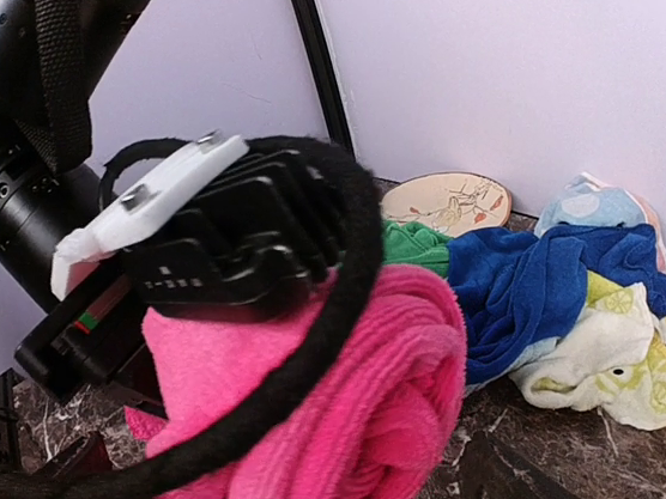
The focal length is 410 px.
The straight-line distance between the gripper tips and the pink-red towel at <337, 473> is 2.6 cm.
